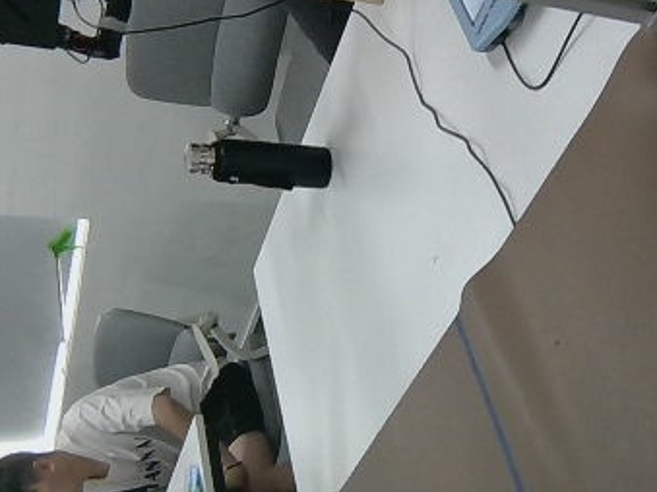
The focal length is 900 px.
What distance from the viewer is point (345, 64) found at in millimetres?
1417

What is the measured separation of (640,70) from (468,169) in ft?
1.455

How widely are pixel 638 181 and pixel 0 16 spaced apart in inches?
35.38

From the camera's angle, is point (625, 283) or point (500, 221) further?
point (500, 221)

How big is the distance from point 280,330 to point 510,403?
3.098 feet

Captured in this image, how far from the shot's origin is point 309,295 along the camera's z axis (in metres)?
1.538

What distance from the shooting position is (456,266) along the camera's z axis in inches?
42.14

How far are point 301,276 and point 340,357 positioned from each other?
22.7 cm

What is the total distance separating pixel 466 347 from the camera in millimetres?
839

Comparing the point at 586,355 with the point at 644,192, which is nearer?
the point at 644,192

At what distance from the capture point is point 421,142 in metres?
1.167

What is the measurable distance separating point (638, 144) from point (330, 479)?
0.943 meters

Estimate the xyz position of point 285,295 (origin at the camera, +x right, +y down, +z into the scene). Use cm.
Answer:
(-7.6, 9.0, 165.7)

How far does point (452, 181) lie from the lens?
1.087m

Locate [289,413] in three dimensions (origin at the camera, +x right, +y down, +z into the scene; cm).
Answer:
(-6.8, 29.9, 161.6)

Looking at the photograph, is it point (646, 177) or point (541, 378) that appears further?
point (541, 378)

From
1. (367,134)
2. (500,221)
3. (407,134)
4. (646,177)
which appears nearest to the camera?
(646,177)

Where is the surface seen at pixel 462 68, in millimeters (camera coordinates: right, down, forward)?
(161, -214, 1068)

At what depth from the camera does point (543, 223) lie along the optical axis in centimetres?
72.3

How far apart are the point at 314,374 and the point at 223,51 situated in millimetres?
1390

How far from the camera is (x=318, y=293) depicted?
149.9cm

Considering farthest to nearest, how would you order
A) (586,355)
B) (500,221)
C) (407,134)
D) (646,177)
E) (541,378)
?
(407,134), (500,221), (541,378), (586,355), (646,177)

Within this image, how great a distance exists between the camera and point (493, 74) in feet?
3.284
